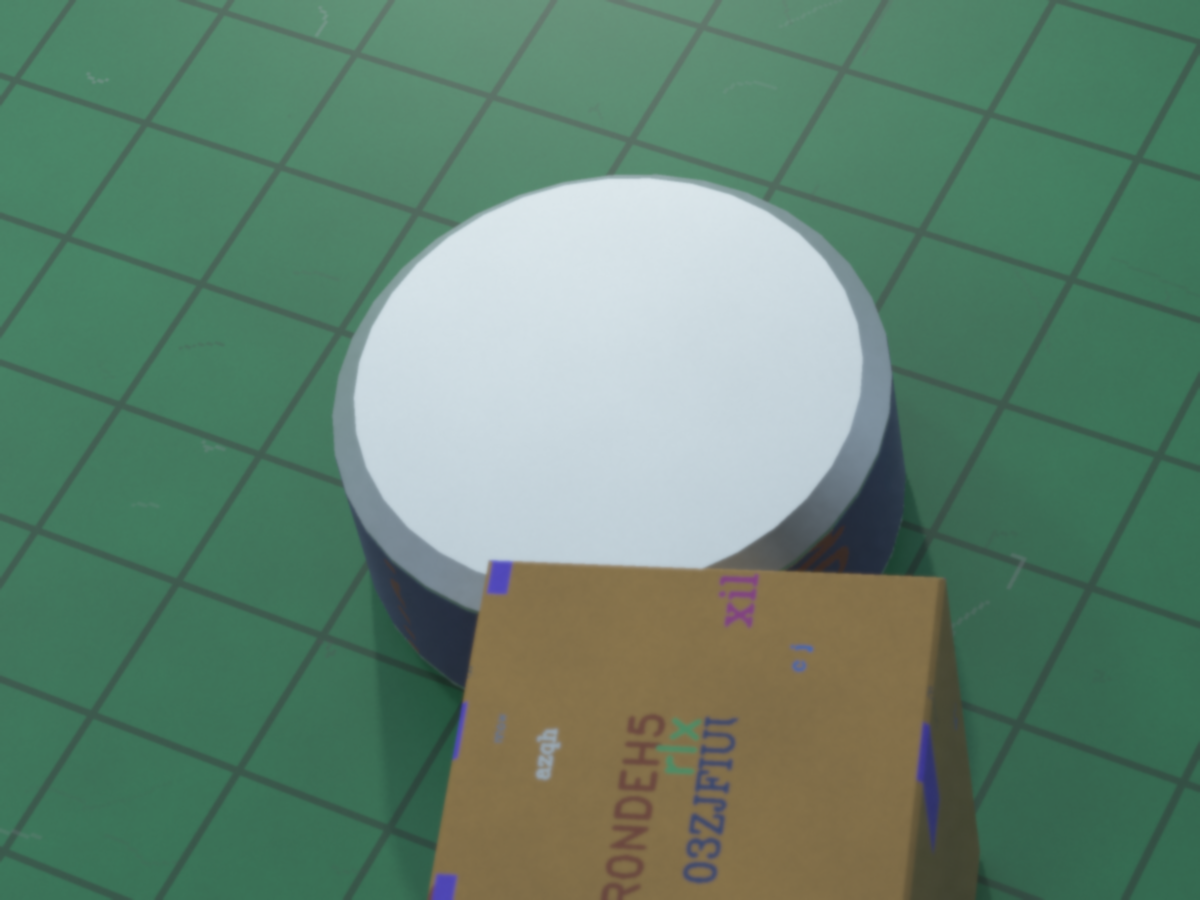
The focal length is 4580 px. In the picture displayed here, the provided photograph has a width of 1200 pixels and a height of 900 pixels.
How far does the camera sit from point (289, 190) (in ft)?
2.502

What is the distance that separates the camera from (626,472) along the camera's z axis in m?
0.676

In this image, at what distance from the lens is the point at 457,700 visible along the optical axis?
2.293 feet

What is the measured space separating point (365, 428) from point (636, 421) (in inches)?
1.62

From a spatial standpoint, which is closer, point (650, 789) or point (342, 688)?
point (650, 789)

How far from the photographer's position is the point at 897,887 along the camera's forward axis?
585 mm

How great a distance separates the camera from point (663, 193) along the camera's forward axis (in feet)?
2.318

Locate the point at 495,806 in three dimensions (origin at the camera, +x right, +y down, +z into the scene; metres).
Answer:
(-0.014, 0.047, 0.600)

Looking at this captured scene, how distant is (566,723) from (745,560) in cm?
6.8

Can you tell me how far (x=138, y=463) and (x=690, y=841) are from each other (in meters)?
0.171

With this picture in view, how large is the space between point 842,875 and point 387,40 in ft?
0.782

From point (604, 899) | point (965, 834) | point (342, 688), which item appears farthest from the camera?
point (342, 688)

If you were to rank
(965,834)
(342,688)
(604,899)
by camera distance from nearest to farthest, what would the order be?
(604,899), (965,834), (342,688)

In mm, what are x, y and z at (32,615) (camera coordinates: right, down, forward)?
(-89, 26, 719)

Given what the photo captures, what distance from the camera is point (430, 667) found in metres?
0.703

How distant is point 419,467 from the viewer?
682 mm

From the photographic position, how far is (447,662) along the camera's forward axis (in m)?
0.691

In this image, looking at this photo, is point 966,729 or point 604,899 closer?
point 604,899

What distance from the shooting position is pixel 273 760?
0.697 meters

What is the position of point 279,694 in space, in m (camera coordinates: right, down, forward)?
(-0.049, 0.038, 0.704)

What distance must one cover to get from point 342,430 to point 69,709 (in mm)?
63

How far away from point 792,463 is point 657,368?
28 millimetres
